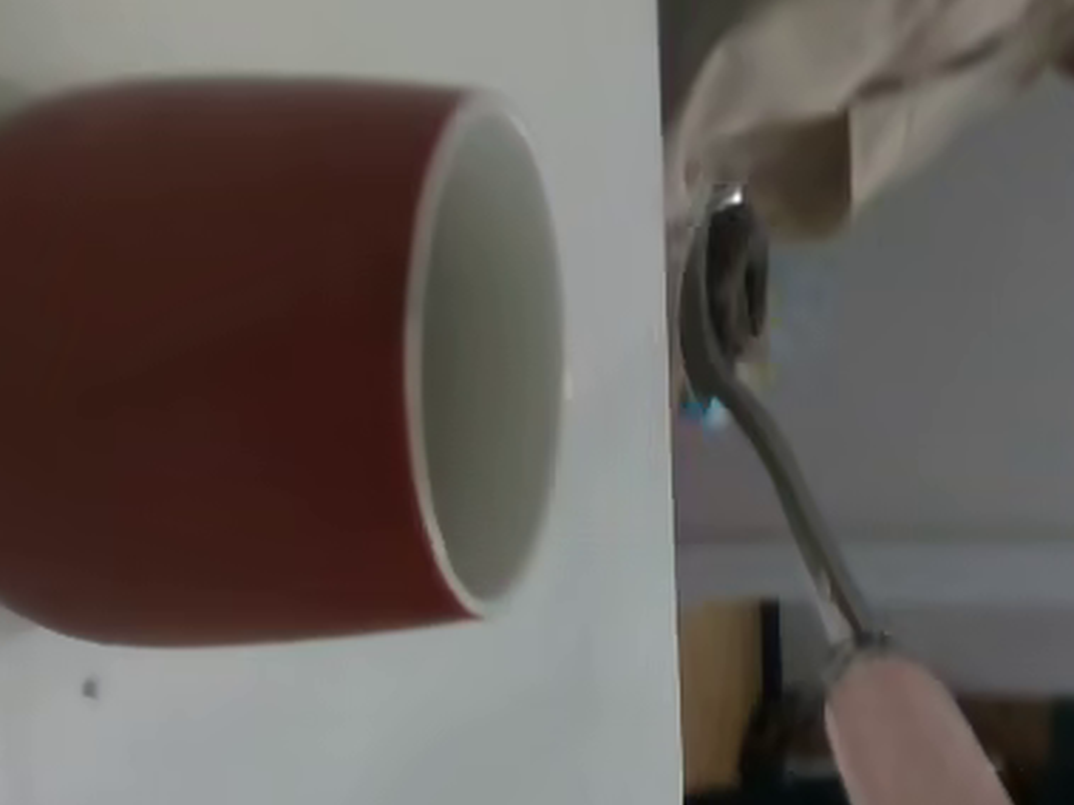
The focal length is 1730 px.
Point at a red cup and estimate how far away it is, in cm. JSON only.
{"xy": [228, 361], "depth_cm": 24.0}
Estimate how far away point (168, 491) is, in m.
0.250
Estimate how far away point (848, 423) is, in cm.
169.6
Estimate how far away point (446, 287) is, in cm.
29.3
